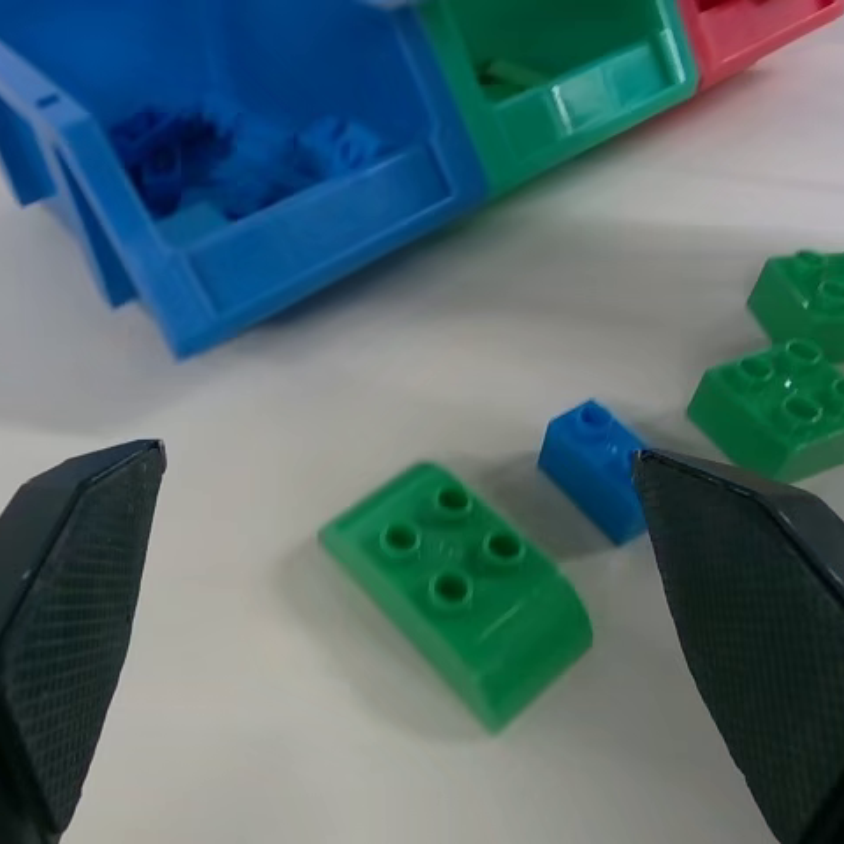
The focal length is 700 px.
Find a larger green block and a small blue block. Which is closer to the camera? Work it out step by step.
Larger green block: at (839, 299), depth ≈ 20.4 cm
Small blue block: at (589, 449), depth ≈ 17.7 cm
Comparison: 17.7 < 20.4
Answer: small blue block
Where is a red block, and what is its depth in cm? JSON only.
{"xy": [734, 34], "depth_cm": 29.5}
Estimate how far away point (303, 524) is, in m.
0.175
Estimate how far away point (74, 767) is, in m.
0.070
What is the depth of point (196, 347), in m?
0.200
